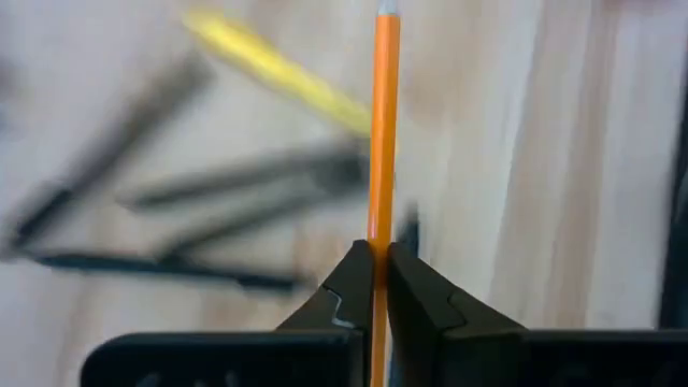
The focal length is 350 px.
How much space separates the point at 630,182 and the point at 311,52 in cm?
30.2

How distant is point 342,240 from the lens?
0.253 m

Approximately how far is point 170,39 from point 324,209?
0.540 feet

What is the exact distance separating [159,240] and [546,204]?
295 mm

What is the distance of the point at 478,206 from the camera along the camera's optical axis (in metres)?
0.275

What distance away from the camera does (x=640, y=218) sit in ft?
1.000

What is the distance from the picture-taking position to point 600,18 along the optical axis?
33.0 centimetres

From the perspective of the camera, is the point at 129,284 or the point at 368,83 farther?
the point at 368,83

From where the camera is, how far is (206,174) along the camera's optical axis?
23.9cm

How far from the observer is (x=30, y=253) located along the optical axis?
8.10 inches

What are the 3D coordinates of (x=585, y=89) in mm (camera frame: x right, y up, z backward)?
(217, 98, -314)

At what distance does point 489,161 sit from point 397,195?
86 millimetres

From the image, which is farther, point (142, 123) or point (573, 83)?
point (573, 83)

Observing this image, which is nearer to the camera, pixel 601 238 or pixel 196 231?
pixel 196 231

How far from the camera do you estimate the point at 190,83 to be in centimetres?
24.6

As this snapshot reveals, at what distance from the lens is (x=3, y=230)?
205 millimetres

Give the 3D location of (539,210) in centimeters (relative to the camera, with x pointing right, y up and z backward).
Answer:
(15.8, -1.1, -28.6)

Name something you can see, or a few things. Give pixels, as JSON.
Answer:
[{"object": "orange pencil", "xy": [383, 128]}]
